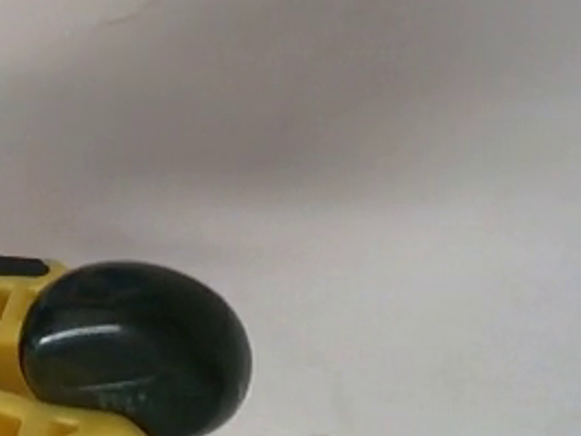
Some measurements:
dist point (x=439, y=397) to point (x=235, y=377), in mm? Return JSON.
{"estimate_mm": 154}
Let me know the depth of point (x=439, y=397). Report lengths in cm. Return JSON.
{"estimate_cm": 31}
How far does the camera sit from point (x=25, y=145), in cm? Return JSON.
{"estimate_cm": 51}
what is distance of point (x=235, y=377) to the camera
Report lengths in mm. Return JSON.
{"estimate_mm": 170}
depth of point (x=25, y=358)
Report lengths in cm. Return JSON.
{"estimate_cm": 17}
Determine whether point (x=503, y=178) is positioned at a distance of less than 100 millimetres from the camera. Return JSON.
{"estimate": false}
